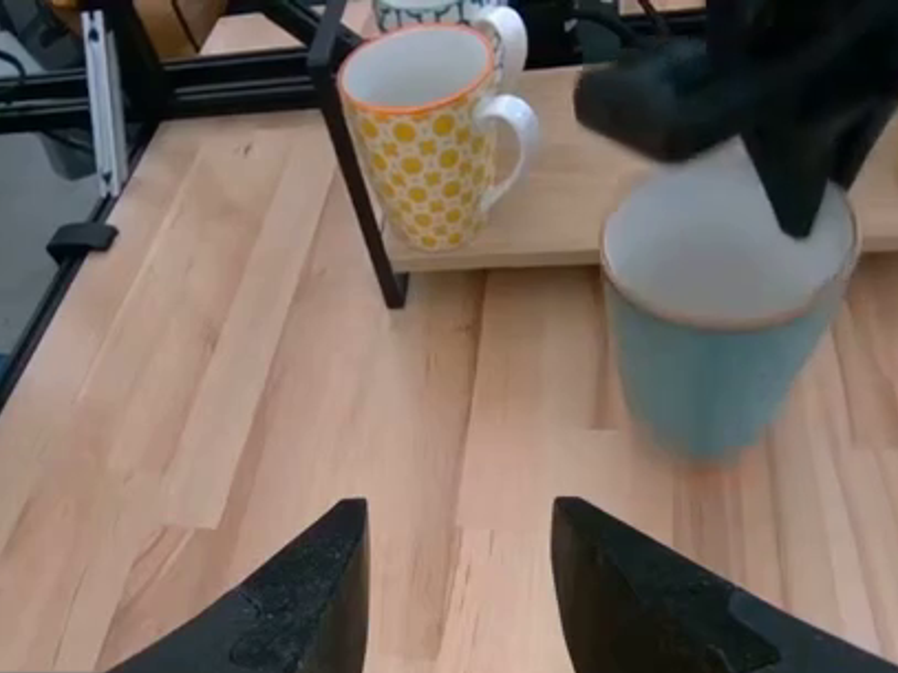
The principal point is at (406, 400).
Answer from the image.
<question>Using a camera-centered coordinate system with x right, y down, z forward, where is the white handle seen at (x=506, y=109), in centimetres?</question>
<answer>(5.4, -14.9, 36.8)</answer>
